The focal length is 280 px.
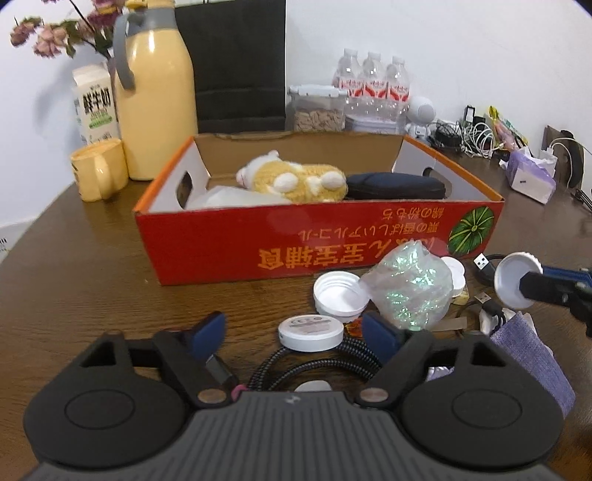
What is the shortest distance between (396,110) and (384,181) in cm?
46.7

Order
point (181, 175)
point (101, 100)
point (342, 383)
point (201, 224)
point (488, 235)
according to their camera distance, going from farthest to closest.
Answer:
point (101, 100)
point (181, 175)
point (488, 235)
point (201, 224)
point (342, 383)

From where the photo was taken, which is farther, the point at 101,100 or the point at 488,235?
the point at 101,100

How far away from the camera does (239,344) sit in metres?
0.175

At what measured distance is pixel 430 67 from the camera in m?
0.571

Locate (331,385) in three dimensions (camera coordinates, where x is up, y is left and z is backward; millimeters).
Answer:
(-84, -22, -152)

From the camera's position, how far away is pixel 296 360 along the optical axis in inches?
6.56

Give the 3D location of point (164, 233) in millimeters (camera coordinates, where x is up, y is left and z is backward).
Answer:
(10, 93, -182)

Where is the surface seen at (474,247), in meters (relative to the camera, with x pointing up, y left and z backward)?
(0.000, -0.184, -0.242)

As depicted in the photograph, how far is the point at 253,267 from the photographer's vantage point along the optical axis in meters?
0.214

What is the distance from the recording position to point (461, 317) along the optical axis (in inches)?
7.00

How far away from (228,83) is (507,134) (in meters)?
0.812

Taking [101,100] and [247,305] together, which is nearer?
[247,305]

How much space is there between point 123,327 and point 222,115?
0.456 m

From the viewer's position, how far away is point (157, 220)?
174 mm

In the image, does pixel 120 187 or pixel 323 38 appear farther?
pixel 323 38

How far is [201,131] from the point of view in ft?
1.661

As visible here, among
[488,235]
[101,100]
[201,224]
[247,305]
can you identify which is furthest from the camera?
[101,100]

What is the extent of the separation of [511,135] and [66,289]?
3.536 ft

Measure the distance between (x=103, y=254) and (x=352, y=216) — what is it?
25.7cm

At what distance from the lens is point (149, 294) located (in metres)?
0.208

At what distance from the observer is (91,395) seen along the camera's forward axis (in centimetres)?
4.8

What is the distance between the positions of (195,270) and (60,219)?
0.304 metres
